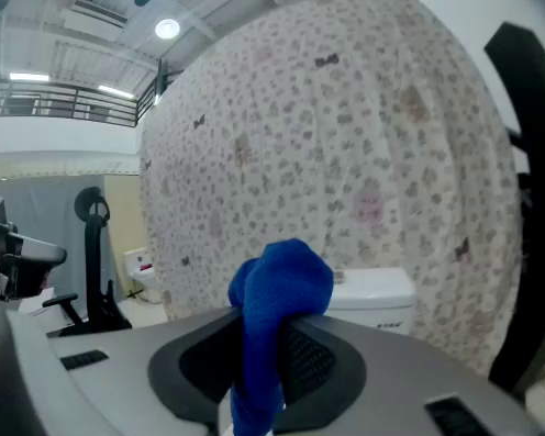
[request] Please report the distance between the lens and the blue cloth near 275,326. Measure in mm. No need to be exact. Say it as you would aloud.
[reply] Eighty-seven millimetres.
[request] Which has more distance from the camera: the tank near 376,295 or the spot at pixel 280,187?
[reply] The spot at pixel 280,187.
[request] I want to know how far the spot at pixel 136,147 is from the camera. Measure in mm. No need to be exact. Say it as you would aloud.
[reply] Two thousand five hundred eight millimetres.
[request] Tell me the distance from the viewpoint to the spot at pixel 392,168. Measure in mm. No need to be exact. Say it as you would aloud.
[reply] Four hundred nineteen millimetres.
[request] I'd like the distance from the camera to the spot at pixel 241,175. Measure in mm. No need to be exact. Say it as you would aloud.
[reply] Six hundred seventeen millimetres.
